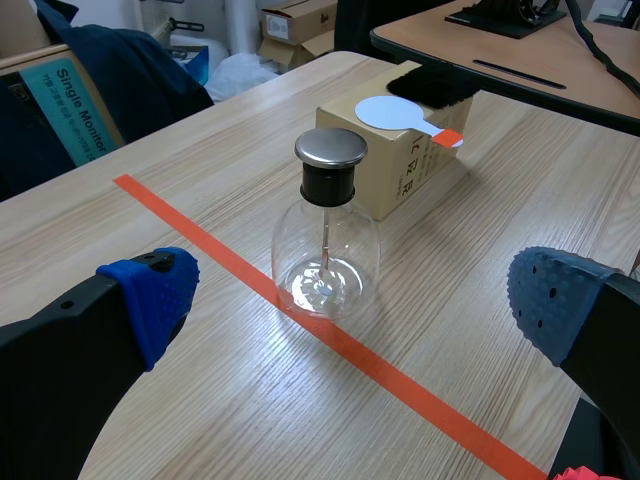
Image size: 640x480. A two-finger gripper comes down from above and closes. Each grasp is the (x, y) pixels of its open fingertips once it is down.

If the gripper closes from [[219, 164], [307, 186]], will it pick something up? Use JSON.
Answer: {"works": false, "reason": "finger_hits_object"}

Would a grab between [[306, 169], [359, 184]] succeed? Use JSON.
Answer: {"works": false, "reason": "too_narrow"}

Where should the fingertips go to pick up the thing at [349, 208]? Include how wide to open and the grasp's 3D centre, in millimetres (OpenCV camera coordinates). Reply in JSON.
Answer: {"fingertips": [[280, 180], [379, 176]], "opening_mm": 73, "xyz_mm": [5, -51, 289]}

